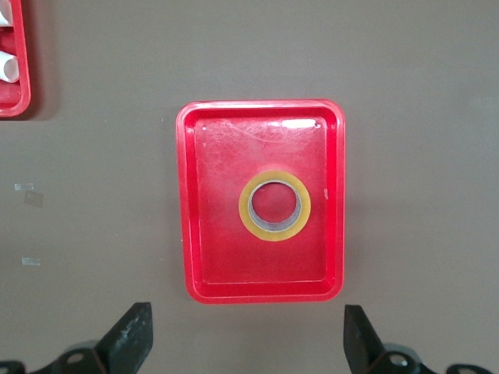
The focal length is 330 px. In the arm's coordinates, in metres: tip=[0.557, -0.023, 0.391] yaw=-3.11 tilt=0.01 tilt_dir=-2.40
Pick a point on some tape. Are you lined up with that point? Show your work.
Tape: at (267, 230)
Spot straight below the gripper: (263, 202)
Error right in the picture: about 0.007 m
Error up in the picture: about -0.037 m
Picture right, in the arm's axes = (cos(yaw), sin(yaw)) = (cos(-3.11), sin(-3.11)) = (-1.000, -0.032)
Picture up, in the arm's axes = (-sin(yaw), cos(yaw)) = (0.032, -1.000)
Move = error right * picture right + error up * picture up = 0.007 * (-1.000, -0.032) + (-0.037) * (0.032, -1.000) = (-0.008, 0.037) m
New position = tip + move = (0.557, -0.023) + (-0.008, 0.037) = (0.549, 0.014) m
Distance to move = sqrt((-0.008)^2 + 0.037^2) = 0.038 m
Lined up (within 0.02 m)? 0.038 >= 0.02, so no
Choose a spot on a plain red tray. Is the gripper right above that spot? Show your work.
Plain red tray: at (230, 141)
Spot straight below the gripper: (263, 202)
Error right in the picture: about -0.053 m
Error up in the picture: about 0.105 m
Picture right, in the arm's axes = (cos(yaw), sin(yaw)) = (cos(-3.11), sin(-3.11)) = (-1.000, -0.032)
Picture up, in the arm's axes = (-sin(yaw), cos(yaw)) = (0.032, -1.000)
Move = error right * picture right + error up * picture up = -0.053 * (-1.000, -0.032) + 0.105 * (0.032, -1.000) = (0.056, -0.103) m
New position = tip + move = (0.557, -0.023) + (0.056, -0.103) = (0.613, -0.126) m
Distance to move = sqrt(0.056^2 + (-0.103)^2) = 0.117 m
Lined up (within 0.02 m)? 0.117 >= 0.02, so no
